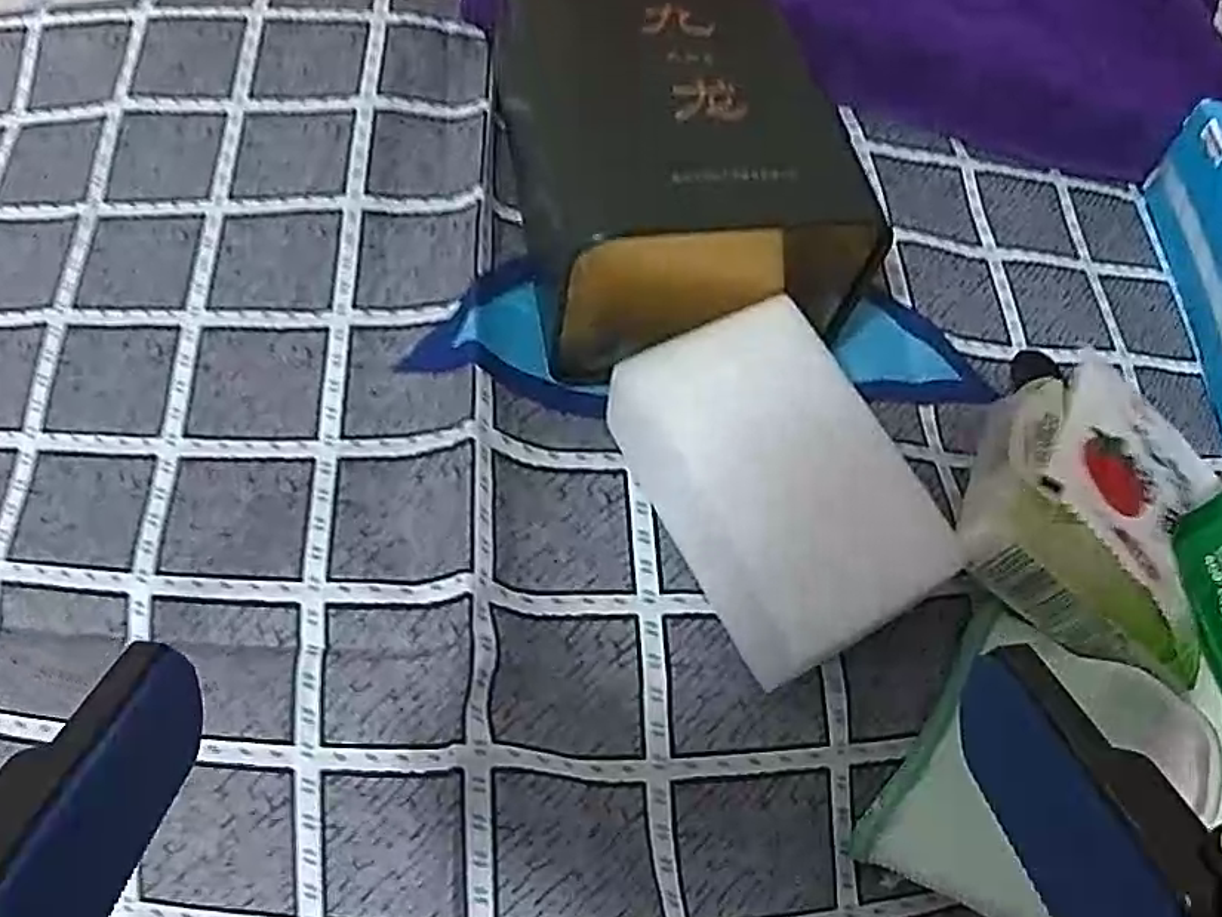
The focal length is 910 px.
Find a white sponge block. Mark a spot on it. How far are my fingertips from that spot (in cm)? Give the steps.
Where the fingertips would meet: at (580, 627), depth ≈ 13.1 cm
White sponge block: at (759, 457), depth ≈ 19.6 cm
Forward = object depth - fingertip depth = 19.6 - 13.1 = 6.5 cm
Right of the fingertips ≈ 3.9 cm
Down from the fingertips ≈ -2.0 cm
Straight-line distance = √(forward² + right² + down²) = √(6.5² + 3.9² + (-2.0)²) = 7.8 cm
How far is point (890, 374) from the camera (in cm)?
25.0
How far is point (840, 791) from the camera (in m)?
0.188
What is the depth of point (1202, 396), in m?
0.266
